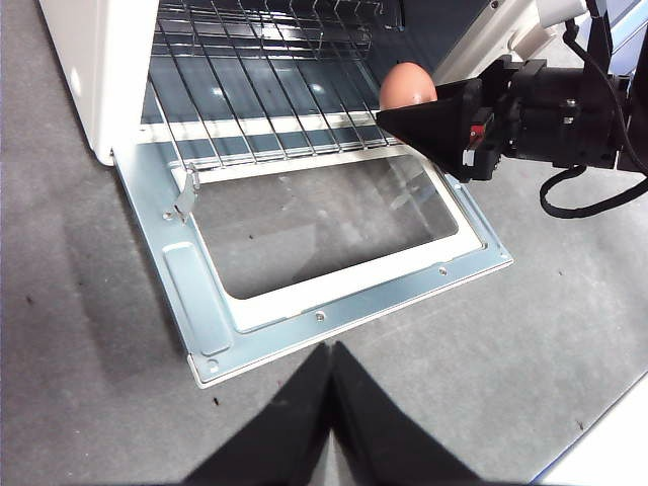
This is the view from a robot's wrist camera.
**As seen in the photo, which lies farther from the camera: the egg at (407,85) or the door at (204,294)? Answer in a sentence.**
The egg is more distant.

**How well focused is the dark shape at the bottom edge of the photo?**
Blurry and out of focus.

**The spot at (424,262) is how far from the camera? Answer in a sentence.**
Its depth is about 371 mm.

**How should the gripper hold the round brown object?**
Hold it gently, since squeezing too hard could crack or crush it.

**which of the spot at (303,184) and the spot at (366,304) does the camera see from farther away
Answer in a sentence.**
The spot at (303,184) is further away.

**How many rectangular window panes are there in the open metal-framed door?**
There is one window pane in the door.

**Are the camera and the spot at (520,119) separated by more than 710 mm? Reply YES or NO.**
NO

